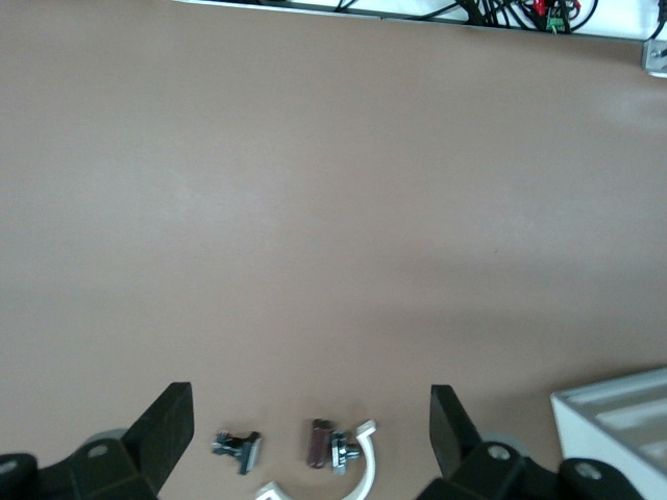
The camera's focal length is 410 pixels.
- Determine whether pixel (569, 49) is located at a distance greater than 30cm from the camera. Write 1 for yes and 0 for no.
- 1
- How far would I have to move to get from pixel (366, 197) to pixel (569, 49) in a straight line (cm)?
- Approx. 35.8cm
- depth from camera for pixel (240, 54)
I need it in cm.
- Approx. 56.1cm
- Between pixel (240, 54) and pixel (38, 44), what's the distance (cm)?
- Approx. 27.9cm
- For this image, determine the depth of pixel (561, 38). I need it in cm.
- Approx. 56.8cm
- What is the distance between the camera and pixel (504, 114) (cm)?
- Approx. 57.3cm
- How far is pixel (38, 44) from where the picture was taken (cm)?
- Approx. 55.6cm
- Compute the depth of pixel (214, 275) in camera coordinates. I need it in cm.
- Approx. 57.8cm
